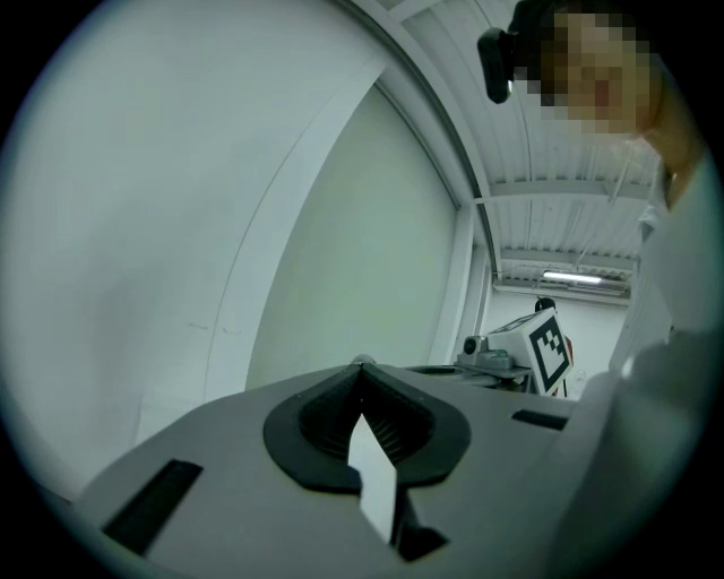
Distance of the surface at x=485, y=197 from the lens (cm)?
The camera is 151.2 cm from the surface at x=485, y=197.

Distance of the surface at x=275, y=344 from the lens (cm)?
The camera is 51.0 cm from the surface at x=275, y=344.

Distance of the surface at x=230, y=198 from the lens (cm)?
The camera is 28.2 cm from the surface at x=230, y=198.

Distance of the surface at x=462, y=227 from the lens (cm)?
The camera is 162.4 cm from the surface at x=462, y=227.

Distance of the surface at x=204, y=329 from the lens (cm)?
The camera is 27.1 cm from the surface at x=204, y=329.

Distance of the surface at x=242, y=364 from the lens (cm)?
The camera is 32.7 cm from the surface at x=242, y=364.

